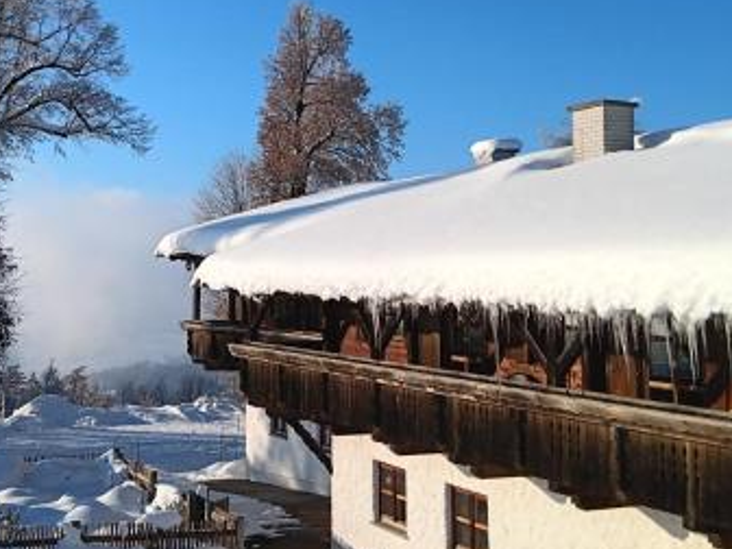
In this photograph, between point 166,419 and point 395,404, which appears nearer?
point 395,404

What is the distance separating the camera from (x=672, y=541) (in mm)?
9977

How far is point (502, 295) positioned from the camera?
8.66m

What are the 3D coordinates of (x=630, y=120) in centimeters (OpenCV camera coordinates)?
(381, -225, 1389)

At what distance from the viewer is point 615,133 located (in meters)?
13.8

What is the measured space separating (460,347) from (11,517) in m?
8.99

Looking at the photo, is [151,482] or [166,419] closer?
[151,482]

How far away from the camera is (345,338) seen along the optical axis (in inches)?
581

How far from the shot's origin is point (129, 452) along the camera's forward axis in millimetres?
26214

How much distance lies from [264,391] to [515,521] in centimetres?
459

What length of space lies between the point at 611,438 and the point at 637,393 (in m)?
0.81

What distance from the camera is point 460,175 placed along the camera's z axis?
1622cm

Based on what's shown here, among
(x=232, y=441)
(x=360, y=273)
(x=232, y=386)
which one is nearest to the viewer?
(x=360, y=273)

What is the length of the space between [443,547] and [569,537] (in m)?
2.86

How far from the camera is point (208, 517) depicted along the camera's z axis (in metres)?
17.0

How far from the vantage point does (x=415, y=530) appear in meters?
14.4

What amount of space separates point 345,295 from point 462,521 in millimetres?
4285

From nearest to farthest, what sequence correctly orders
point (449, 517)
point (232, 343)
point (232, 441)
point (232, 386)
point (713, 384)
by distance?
point (713, 384), point (449, 517), point (232, 343), point (232, 441), point (232, 386)

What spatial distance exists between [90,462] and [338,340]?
11381mm

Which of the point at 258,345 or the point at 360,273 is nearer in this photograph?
the point at 360,273

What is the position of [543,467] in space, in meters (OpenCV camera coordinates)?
(1.73, 1.89, 9.75)

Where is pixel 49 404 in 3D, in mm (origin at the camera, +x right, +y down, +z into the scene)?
(-11022, 4545, 31873)

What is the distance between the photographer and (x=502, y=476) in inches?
416
